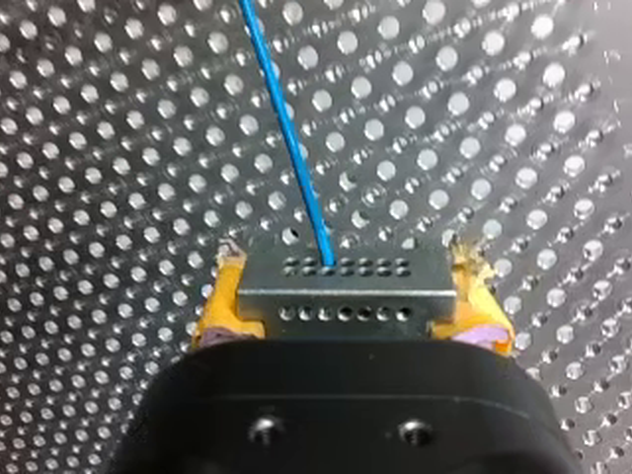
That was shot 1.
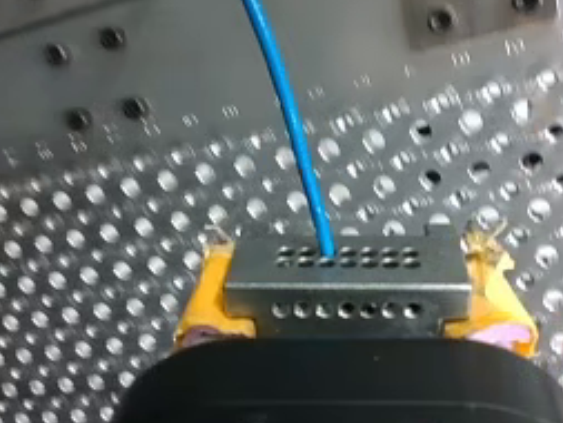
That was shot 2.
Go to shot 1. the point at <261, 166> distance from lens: 30.4cm
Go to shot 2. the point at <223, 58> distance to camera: 28.7cm
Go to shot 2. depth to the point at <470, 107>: 25.7cm
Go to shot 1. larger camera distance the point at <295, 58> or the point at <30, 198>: The point at <30, 198>
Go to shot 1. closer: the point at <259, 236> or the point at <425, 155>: The point at <425, 155>
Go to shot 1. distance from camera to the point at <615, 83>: 23.9cm
